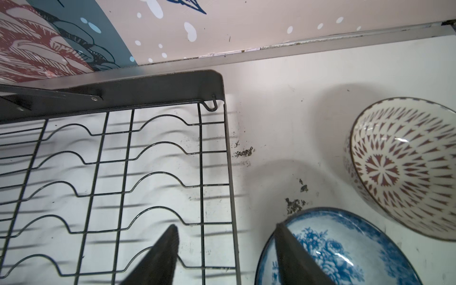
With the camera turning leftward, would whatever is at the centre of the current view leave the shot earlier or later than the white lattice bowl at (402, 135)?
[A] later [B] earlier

A

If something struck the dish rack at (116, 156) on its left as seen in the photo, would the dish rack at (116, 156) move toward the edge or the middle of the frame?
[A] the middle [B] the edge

A

